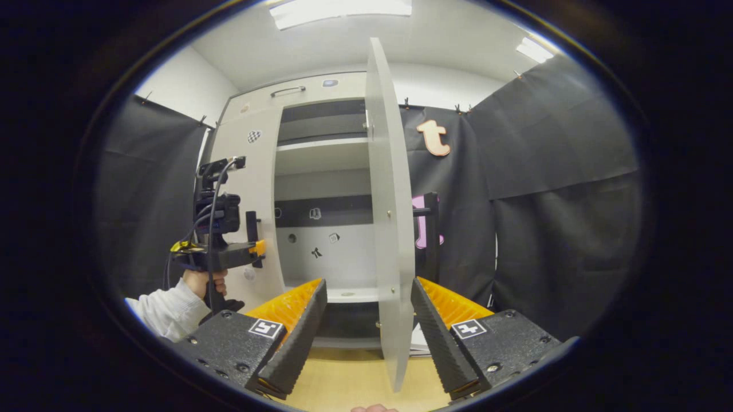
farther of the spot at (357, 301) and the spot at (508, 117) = spot at (508, 117)
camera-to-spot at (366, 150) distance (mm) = 489
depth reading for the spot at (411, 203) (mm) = 151
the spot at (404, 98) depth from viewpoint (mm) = 1010
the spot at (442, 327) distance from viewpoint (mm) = 73
